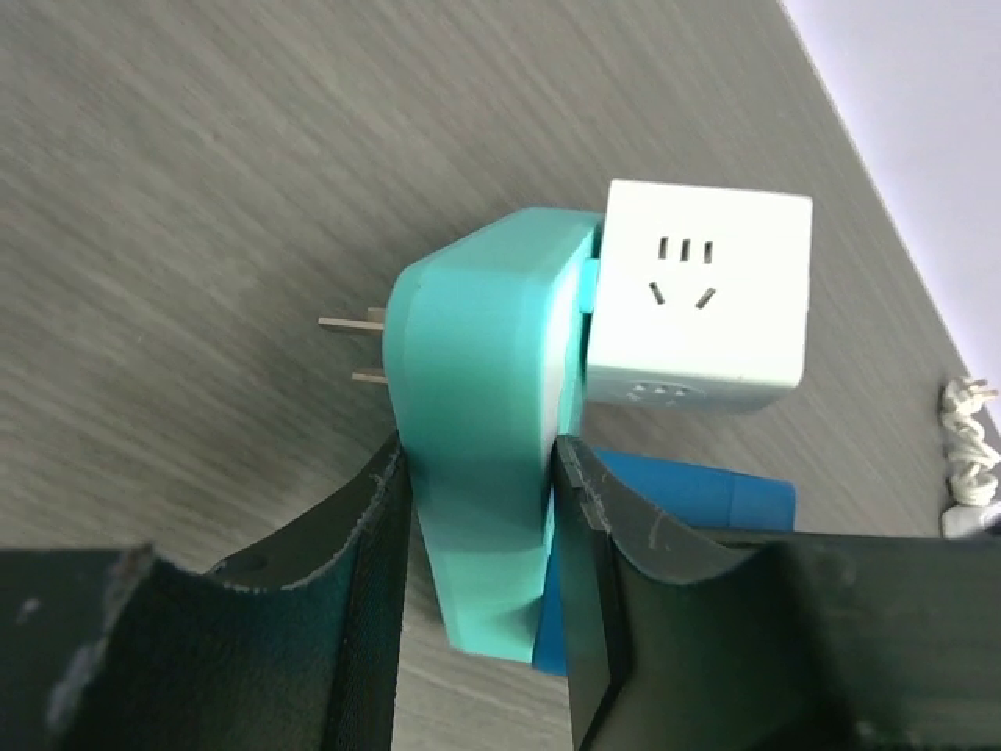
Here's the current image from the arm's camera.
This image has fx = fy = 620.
From the viewpoint of someone standing in front of the camera but facing away from the lens, on which side, left or right, does the white cube plug at pixel (704, 266) sit relative to the teal socket block at pixel (485, 316)?
1) left 2) right
2)
Which would survive longer if the image were gradually cropped from the right: the teal socket block at pixel (485, 316) or the white cube plug at pixel (704, 266)?
1) the teal socket block 2) the white cube plug
1)
If they were exactly equal in size, which would fill more of the frame: the teal socket block at pixel (485, 316) or the white cube plug at pixel (704, 266)?
1) the white cube plug 2) the teal socket block
2)
A laser rangefinder at the camera fires one pulse that strikes both the white cube plug at pixel (704, 266) and the teal socket block at pixel (485, 316). Does the reflection off the white cube plug at pixel (704, 266) come back later?
1) yes 2) no
1)
